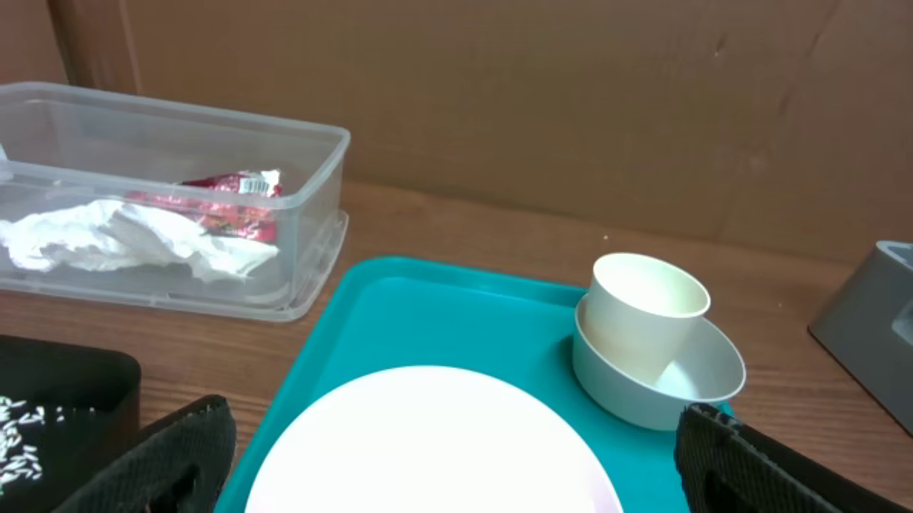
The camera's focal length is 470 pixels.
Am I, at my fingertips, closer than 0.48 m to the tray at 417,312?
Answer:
Yes.
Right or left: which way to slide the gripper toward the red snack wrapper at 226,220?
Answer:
Left.
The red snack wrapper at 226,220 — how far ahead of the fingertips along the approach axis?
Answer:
22.7 cm.
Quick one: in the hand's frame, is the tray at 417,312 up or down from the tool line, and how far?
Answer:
Down 14.1 cm.
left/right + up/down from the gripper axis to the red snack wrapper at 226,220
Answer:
Left 16.0 cm / down 4.5 cm.
